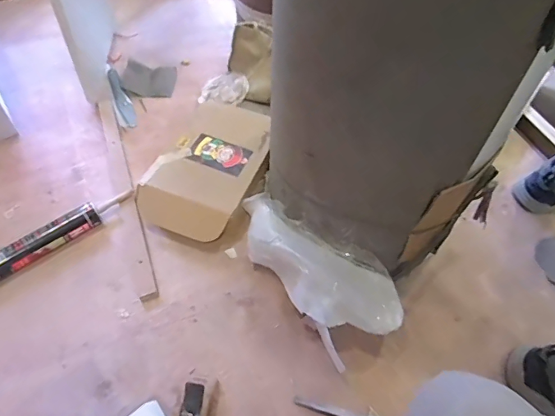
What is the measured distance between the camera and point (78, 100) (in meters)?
1.11

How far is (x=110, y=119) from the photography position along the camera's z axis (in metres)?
1.06

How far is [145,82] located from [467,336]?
3.161 ft

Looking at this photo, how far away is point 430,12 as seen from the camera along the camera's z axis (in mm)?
428

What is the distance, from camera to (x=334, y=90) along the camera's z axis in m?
0.56

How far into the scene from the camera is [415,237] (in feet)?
2.31

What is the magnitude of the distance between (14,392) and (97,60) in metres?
0.81

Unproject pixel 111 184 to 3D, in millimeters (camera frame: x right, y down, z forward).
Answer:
(-367, -53, 964)

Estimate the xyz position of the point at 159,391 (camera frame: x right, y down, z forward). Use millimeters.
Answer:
(-189, 296, 701)

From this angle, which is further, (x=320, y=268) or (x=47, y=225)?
(x=47, y=225)

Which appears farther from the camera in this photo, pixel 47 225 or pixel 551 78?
pixel 551 78

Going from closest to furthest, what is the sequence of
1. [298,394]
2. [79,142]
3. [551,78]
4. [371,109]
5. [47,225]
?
1. [371,109]
2. [298,394]
3. [47,225]
4. [79,142]
5. [551,78]

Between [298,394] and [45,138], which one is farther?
[45,138]

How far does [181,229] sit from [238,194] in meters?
0.13

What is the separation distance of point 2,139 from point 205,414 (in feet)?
2.60

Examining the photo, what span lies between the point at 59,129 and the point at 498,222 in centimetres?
102.3

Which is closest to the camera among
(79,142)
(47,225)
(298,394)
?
(298,394)

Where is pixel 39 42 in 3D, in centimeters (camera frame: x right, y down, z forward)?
(-66.0, -45.7, 120.6)

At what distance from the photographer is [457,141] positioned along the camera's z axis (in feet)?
1.75

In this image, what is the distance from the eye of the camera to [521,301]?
32.67 inches

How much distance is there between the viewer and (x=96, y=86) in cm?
109.6

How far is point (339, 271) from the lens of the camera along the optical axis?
726 millimetres

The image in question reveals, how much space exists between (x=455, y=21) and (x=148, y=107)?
85.3cm
